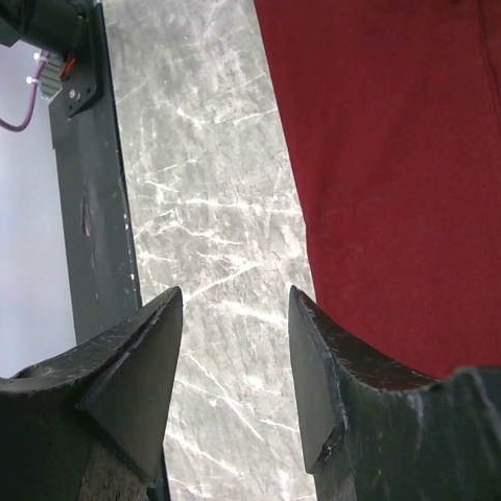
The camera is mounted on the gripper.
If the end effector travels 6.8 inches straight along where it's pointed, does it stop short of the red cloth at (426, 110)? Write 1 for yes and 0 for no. 0
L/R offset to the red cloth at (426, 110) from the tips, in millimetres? Right 108 millimetres.
